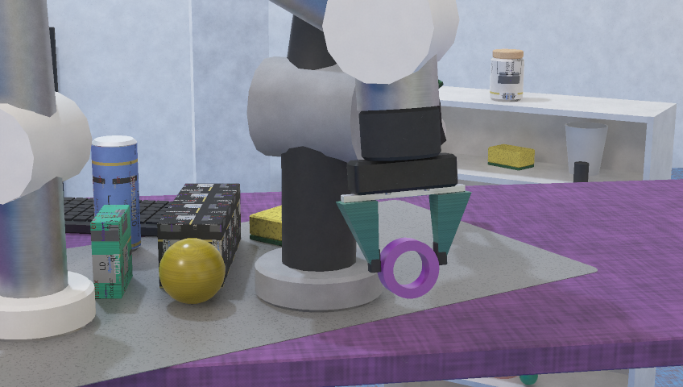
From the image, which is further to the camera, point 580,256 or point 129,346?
point 580,256

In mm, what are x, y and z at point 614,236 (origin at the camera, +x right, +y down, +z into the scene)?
(345, 55, 1337)

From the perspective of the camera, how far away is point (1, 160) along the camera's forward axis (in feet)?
3.075

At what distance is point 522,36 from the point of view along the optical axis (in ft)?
16.231

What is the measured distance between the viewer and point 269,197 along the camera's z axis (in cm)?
153.0

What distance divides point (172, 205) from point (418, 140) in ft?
1.383

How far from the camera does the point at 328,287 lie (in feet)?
3.426

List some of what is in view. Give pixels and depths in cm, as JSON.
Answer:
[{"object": "ball", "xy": [192, 271], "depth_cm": 104.0}, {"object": "can", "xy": [117, 178], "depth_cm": 122.2}]

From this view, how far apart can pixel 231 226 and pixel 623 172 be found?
49.90 inches

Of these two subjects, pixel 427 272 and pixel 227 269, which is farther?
pixel 227 269

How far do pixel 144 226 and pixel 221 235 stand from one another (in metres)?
0.239

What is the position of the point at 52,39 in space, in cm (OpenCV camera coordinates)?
(-115.5, -61.4, 422.3)

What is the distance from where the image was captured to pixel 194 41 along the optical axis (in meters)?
3.328

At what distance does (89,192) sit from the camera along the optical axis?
4.546 metres

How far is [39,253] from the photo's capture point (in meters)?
0.979

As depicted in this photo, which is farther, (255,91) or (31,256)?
(255,91)

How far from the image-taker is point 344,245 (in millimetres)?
1074

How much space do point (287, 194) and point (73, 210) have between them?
1.419ft
